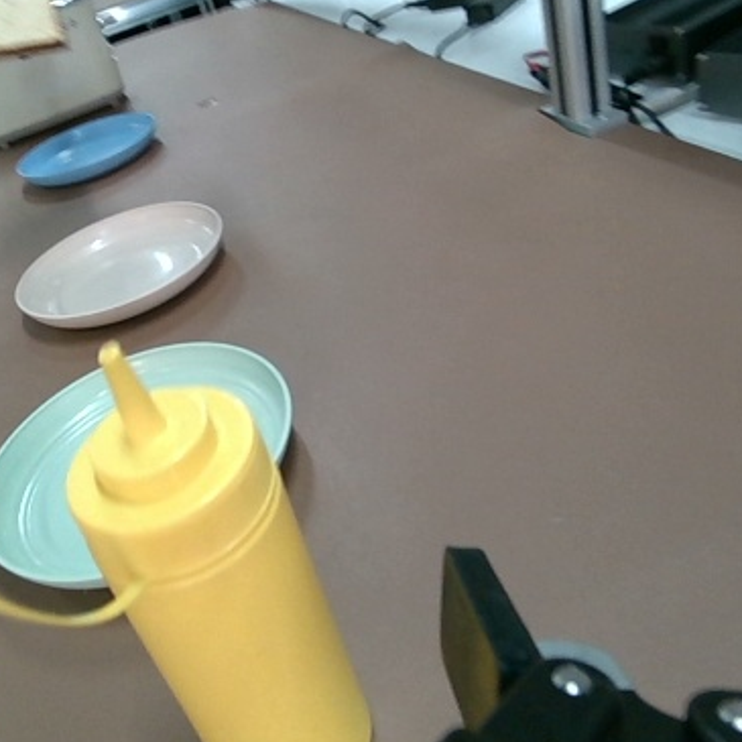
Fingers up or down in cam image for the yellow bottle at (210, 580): down
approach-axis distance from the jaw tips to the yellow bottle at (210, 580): 58mm
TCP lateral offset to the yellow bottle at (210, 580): left: 6mm
